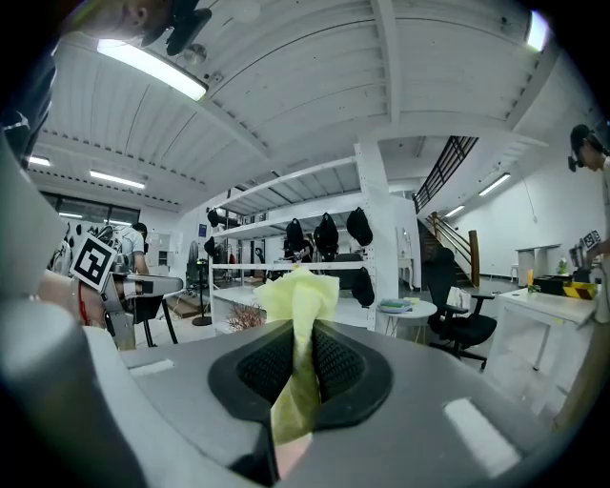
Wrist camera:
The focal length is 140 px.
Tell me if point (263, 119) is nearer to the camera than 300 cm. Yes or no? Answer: Yes
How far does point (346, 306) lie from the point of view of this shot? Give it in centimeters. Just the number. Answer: 123.7
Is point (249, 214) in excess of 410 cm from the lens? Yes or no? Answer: No
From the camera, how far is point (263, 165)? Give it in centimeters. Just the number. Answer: 215.8
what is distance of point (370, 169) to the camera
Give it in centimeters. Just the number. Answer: 135.6
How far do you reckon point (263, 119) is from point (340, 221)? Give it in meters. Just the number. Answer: 1.692
